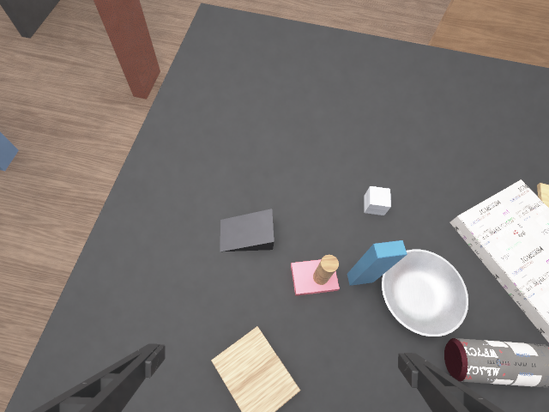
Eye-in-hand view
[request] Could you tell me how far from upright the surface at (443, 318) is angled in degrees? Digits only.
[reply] 47
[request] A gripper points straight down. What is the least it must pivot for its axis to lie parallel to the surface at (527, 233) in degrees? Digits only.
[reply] 90
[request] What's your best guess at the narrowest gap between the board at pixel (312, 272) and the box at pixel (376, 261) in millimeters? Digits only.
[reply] 19
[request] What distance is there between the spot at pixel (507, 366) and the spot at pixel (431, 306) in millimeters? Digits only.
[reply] 113
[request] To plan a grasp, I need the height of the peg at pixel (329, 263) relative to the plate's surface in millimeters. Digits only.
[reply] 68
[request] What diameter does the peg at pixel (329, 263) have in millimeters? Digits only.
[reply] 24
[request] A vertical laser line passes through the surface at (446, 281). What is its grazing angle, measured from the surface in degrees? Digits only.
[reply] 44
